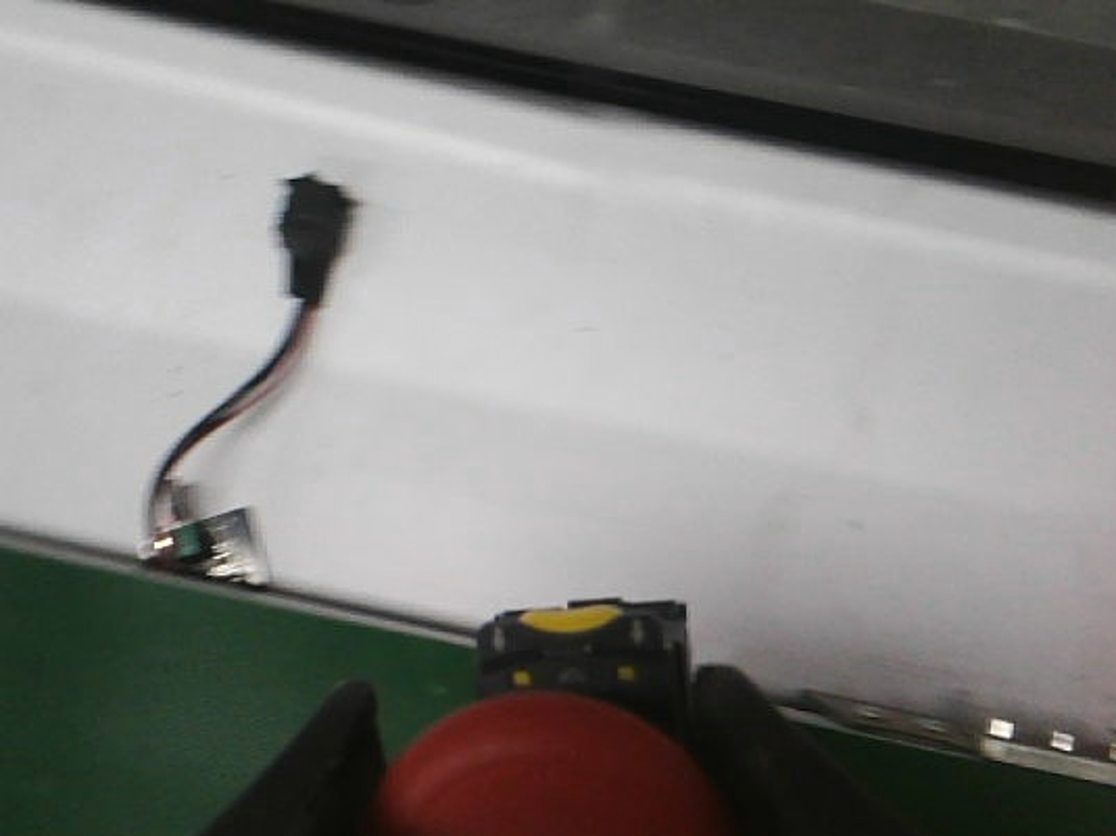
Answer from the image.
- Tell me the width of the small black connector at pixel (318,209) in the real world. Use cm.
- It measures about 2.0 cm.
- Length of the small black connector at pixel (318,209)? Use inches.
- 1.5 in end to end.
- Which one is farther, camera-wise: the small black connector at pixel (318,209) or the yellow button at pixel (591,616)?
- It would be the small black connector.
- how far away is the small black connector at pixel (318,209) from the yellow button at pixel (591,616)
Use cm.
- Best guess: 26.0 cm.
